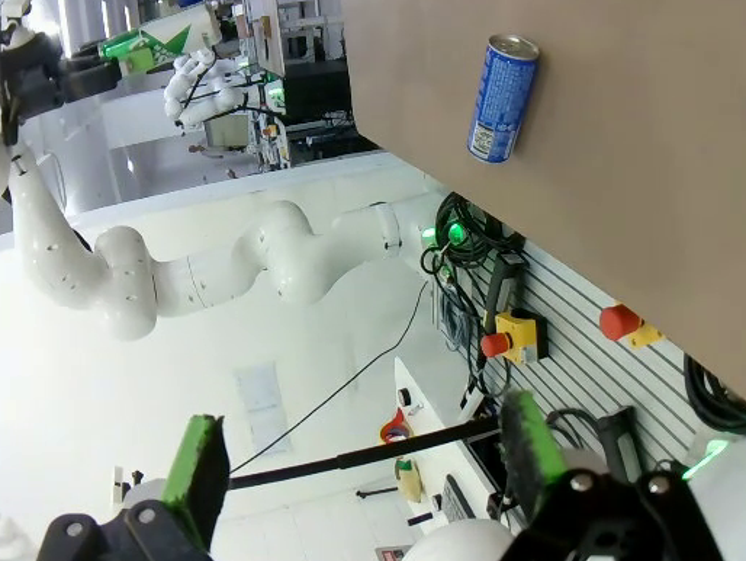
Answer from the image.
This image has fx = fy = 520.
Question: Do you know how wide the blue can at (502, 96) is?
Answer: About 5.2 cm.

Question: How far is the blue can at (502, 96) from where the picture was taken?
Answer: Its depth is about 48.8 cm.

